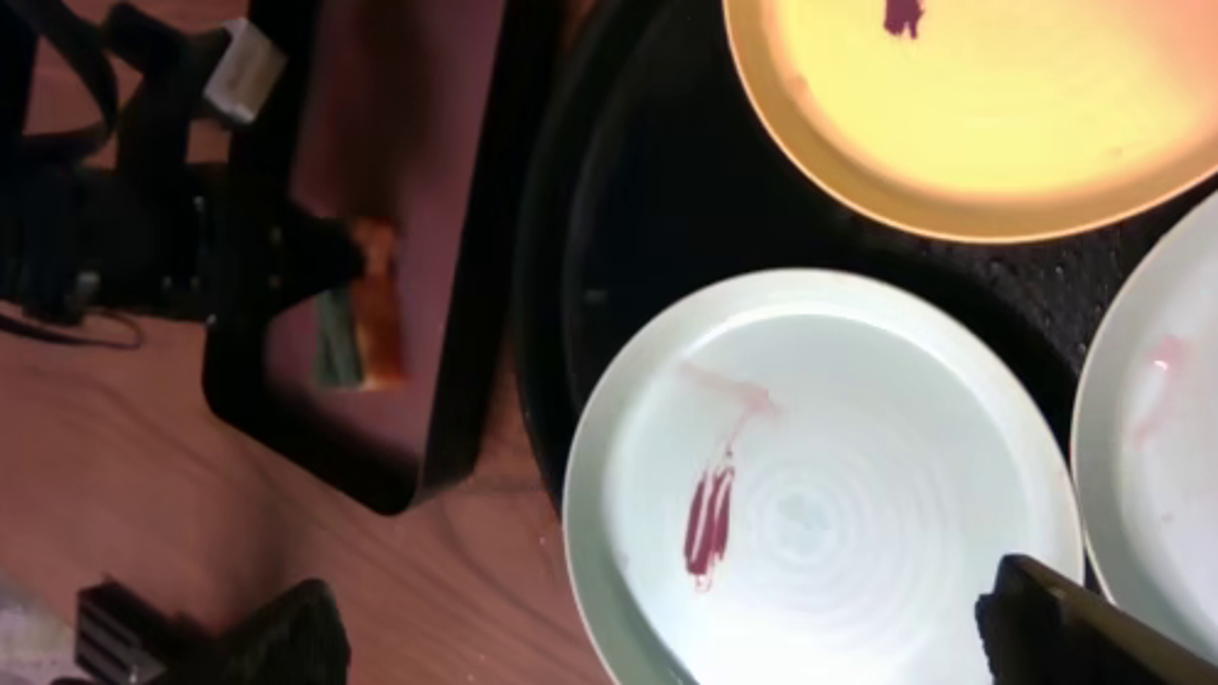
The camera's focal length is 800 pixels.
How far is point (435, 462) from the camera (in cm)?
37.1
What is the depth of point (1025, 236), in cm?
24.5
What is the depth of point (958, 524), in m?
0.269
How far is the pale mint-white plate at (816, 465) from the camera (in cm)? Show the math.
True span ≈ 18.5 cm
Edges: (565, 524), (1076, 530)
Apparent span = √((1076 - 565)² + (530 - 524)²) = 511 px
Depth = focal length · true span / apparent span = 800 · 18.5 / 511 = 29.0 cm
